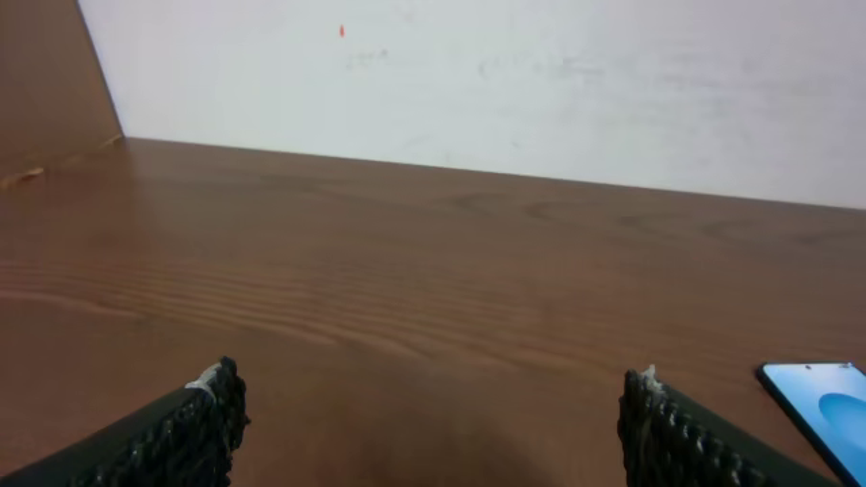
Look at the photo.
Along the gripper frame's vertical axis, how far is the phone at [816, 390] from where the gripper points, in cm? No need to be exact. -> 15 cm down.
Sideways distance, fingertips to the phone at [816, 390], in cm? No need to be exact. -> 26 cm right.
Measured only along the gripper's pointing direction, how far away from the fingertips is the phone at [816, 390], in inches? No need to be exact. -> Approximately 6 in.
